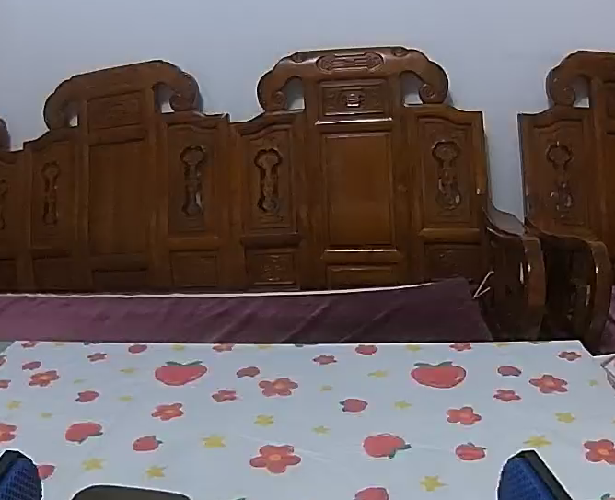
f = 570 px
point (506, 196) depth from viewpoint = 5 feet
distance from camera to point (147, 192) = 5 feet
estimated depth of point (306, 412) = 2 feet
